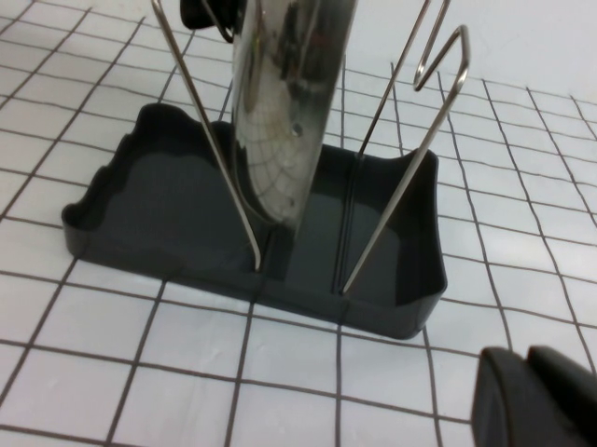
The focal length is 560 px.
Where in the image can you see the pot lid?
(284, 112)

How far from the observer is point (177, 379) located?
10.72 inches

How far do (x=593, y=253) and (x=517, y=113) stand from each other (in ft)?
0.635

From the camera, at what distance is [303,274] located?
342 millimetres

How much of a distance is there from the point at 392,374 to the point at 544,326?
11.7 centimetres

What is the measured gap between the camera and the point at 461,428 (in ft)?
0.935

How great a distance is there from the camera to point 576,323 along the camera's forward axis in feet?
1.189

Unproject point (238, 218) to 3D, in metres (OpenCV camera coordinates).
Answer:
(-0.038, -0.011, 0.366)

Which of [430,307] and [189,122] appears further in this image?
[189,122]

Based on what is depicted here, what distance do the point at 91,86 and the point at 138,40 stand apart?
3.57 inches

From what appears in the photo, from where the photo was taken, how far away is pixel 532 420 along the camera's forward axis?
0.087 meters

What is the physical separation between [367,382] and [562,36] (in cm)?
43.4

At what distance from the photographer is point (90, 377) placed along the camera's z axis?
0.866ft

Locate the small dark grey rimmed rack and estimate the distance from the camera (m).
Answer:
[150, 200], 0.360 m

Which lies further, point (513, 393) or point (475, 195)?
point (475, 195)

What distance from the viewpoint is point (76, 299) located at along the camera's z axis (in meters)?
0.294

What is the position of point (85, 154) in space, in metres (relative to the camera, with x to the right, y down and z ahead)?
(-0.142, -0.055, 0.382)

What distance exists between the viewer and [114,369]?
270 millimetres
